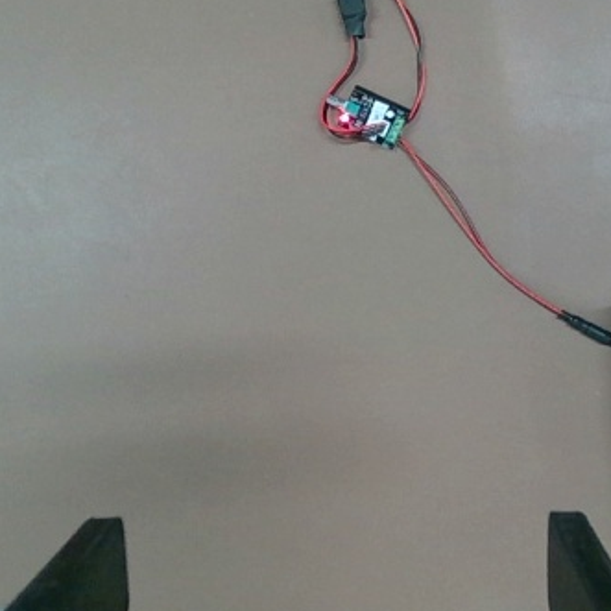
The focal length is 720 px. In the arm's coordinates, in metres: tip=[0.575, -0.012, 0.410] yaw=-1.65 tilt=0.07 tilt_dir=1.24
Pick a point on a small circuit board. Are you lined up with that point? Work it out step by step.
Small circuit board: at (370, 113)
Going straight down, the gripper lands at: (411, 301)
Gap right in the image ≈ -0.029 m
Gap up in the image ≈ 0.151 m
Image right, in the arm's axes = (cos(yaw), sin(yaw)) = (cos(-1.65), sin(-1.65)) = (-0.079, -0.997)
Image up, in the arm's axes = (-sin(yaw), cos(yaw)) = (0.997, -0.079)
Move = gap right × image right + gap up × image up = -0.029 × (-0.079, -0.997) + 0.151 × (0.997, -0.079) = (0.153, 0.017) m
New position = tip + move = (0.575, -0.012) + (0.153, 0.017) = (0.728, 0.005) m
Length of the move = √(0.153² + 0.017²) = 0.154 m
Lined up (within 0.02 m)? 0.154 ≥ 0.02, so no
